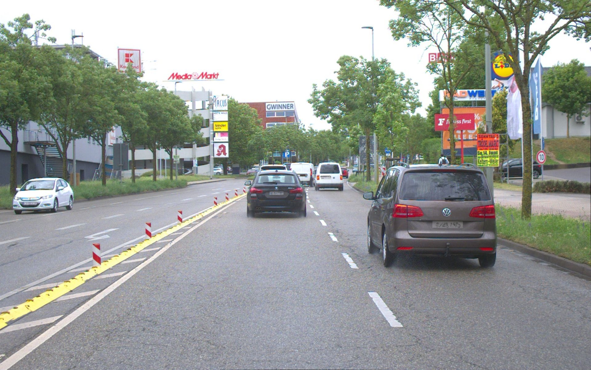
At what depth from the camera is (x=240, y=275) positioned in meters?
15.6

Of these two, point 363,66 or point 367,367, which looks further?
point 363,66

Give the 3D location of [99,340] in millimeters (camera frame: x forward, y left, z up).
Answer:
(9713, 1786, -1454)

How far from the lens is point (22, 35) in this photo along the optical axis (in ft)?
179

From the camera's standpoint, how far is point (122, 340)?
9722mm

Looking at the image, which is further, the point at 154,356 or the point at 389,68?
the point at 389,68

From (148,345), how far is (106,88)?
186ft

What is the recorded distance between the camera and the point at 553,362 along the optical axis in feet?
28.5

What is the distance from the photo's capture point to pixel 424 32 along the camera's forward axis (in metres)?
31.5

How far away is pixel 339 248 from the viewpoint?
20256 mm

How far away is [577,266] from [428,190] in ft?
9.04

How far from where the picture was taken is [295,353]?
8933 millimetres

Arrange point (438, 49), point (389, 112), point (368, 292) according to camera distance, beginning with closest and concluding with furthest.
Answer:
point (368, 292) → point (438, 49) → point (389, 112)

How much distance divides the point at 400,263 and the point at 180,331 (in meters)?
5.99

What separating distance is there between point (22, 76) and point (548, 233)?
37.0m

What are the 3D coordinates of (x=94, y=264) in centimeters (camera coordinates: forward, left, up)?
(1584, 299, -124)

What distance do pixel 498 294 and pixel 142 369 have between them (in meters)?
6.22

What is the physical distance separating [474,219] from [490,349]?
19.9 ft

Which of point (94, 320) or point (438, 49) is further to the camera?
point (438, 49)

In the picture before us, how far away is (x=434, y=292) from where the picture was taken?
13472 mm

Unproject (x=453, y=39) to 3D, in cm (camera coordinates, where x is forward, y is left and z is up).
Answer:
(3244, -491, 432)

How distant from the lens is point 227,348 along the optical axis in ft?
30.5

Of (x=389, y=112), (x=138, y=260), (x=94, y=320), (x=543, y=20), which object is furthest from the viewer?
(x=389, y=112)
